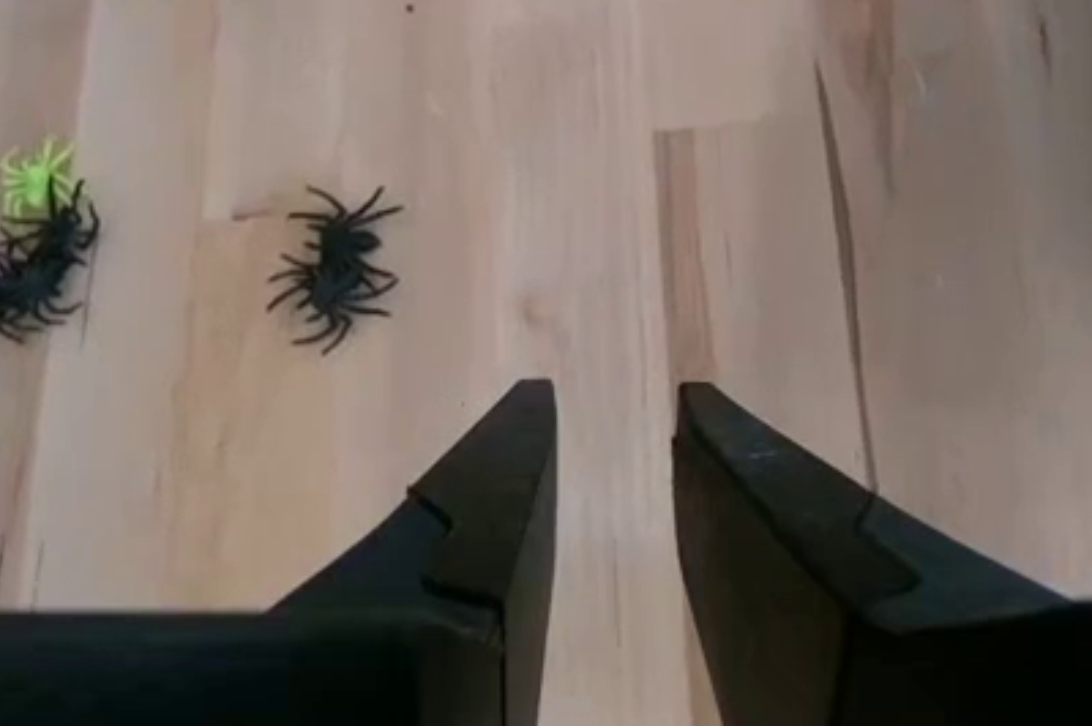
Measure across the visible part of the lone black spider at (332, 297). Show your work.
True size ~ 4.2 cm
Endpoints: (327, 353), (341, 204)
Size in the image = sqrt((341 - 327)**2 + (353 - 204)**2) = 150 px
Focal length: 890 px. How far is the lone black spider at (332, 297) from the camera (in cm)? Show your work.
Distance from the camera = focal length * true size / size in the image = 890 * 4.2 / 150 = 24.9 cm
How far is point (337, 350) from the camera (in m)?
0.236
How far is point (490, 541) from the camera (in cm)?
6.7
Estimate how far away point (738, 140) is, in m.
0.230
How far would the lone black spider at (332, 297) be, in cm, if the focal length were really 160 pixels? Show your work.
Distance from the camera = focal length * true size / size in the image = 160 * 4.2 / 150 = 4.5 cm
